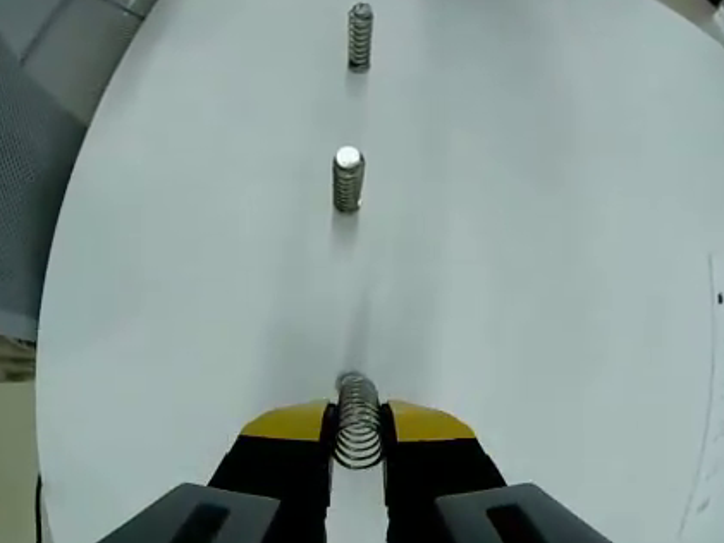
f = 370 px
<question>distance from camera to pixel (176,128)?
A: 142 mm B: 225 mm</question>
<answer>B: 225 mm</answer>
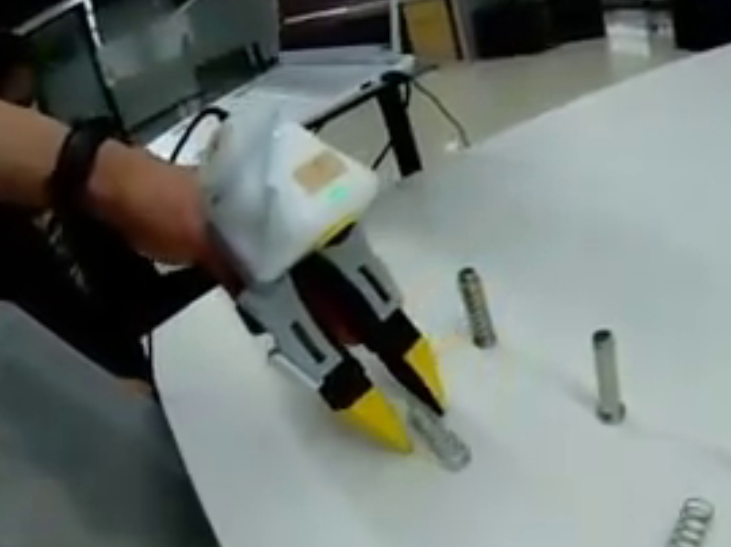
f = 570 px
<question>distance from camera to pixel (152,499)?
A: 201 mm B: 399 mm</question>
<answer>B: 399 mm</answer>
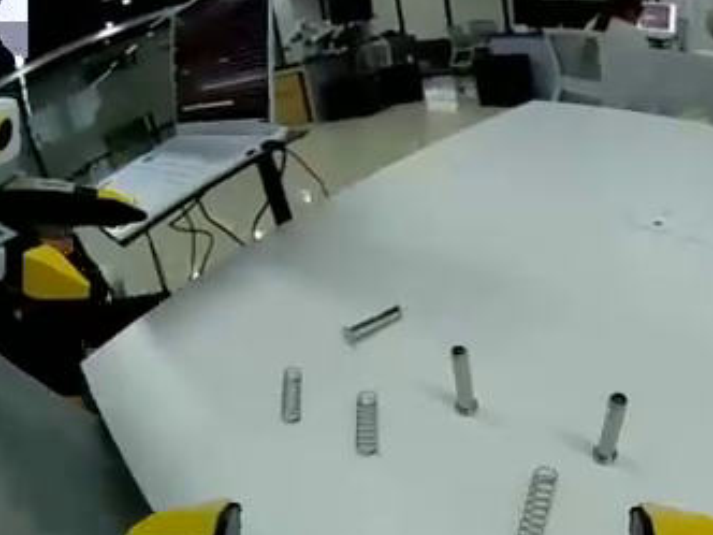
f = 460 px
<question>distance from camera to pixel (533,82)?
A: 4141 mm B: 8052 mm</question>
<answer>A: 4141 mm</answer>
